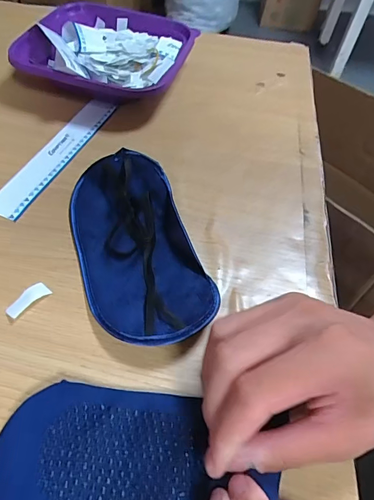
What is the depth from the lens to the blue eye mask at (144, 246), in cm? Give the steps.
Edge pixels: (95, 162), (177, 342)
Real span parallel to the image plane: about 15.3 cm
Apparent span = sqrt((177 - 95)^2 + (342 - 162)^2) = 198 px
Focal length: about 390 px
Depth = focal length * real span / apparent span = 390 * 15.3 / 198 = 30.1 cm
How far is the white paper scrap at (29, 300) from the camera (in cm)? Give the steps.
Edge pixels: (6, 314), (46, 286)
Real span parallel to the image plane: about 3.5 cm
Apparent span = sqrt((46 - 6)^2 + (314 - 286)^2) = 49 px
Depth = focal length * real span / apparent span = 390 * 3.5 / 49 = 27.9 cm
